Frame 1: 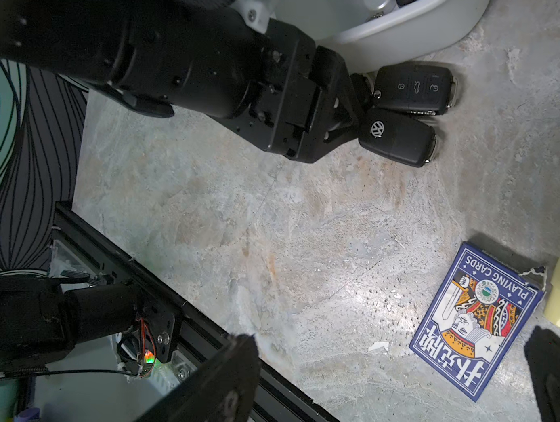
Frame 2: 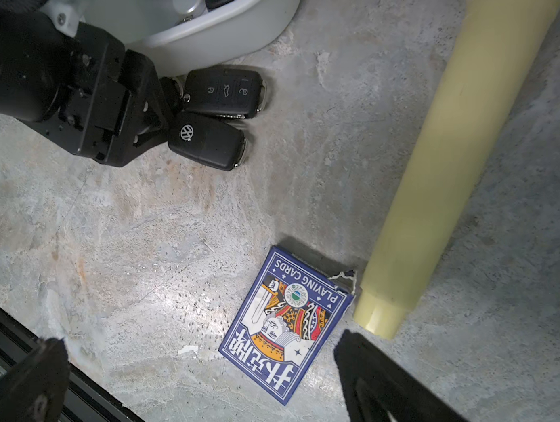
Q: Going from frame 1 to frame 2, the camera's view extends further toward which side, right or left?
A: Right
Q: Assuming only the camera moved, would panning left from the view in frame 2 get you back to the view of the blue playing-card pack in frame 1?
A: Yes
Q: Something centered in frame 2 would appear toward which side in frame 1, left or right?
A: Right
